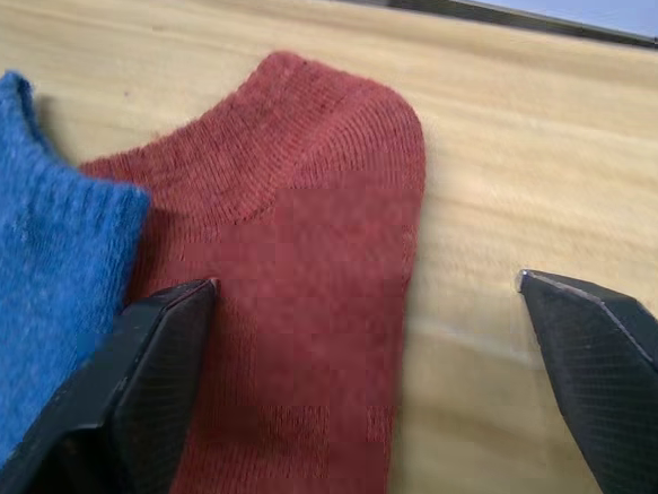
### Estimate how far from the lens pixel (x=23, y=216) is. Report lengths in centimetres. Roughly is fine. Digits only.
11

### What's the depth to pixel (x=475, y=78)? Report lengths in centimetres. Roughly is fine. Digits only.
13

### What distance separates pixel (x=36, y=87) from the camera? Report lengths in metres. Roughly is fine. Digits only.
0.14

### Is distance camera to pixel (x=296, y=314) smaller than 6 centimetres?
No.

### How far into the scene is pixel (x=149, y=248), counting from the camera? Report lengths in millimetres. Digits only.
112

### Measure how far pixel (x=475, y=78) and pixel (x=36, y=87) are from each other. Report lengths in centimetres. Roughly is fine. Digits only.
14

